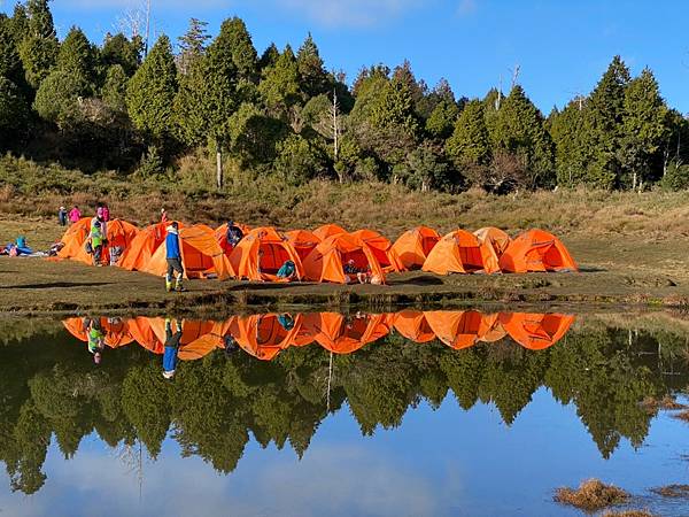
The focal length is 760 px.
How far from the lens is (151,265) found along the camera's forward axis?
2555 cm

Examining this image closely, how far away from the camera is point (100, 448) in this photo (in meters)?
9.16

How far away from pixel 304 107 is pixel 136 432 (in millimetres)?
58459

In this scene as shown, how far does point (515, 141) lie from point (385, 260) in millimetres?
38103

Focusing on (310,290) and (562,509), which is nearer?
(562,509)

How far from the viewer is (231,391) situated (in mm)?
11789

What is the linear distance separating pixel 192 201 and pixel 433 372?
115ft

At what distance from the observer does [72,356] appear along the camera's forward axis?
13766 millimetres

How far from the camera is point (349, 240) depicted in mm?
27000

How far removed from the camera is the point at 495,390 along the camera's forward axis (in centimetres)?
1252

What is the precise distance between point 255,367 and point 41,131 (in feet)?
159

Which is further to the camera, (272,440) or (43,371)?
(43,371)

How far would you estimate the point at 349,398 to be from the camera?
1188 centimetres

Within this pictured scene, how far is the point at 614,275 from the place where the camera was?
2808 cm

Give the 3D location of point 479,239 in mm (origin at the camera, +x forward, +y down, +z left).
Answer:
(29297, -730, -5201)

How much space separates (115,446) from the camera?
9156 millimetres

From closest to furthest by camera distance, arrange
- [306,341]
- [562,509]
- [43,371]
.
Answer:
[562,509]
[43,371]
[306,341]

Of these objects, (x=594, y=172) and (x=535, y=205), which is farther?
(x=594, y=172)

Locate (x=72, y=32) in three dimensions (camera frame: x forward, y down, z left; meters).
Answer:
(61.16, -18.16, 21.85)

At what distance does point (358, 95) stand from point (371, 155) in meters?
19.3

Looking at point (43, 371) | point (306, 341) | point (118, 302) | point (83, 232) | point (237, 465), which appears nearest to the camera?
point (237, 465)

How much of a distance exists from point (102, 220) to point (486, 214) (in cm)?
2729

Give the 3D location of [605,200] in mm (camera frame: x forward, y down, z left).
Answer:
(50000, -3815, -17185)
